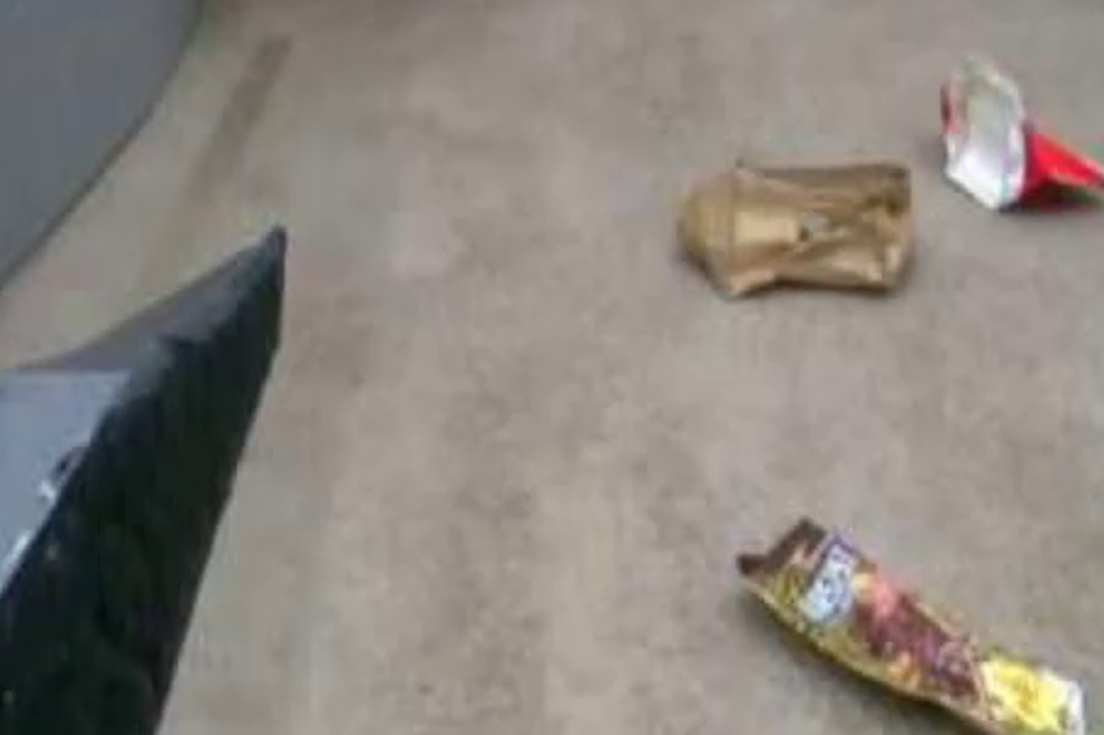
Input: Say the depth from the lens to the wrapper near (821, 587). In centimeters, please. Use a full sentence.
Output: The distance between the lens and the wrapper near (821, 587) is 66.9 cm.
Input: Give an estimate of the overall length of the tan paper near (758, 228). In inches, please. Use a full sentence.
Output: Along its longest axis, the tan paper near (758, 228) measures 6.9 in.
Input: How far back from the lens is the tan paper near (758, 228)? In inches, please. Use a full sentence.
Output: The z-distance from the camera to the tan paper near (758, 228) is 36.4 in.
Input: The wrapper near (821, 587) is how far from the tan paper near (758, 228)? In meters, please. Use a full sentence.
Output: The tan paper near (758, 228) and the wrapper near (821, 587) sit about 0.304 m from each other.
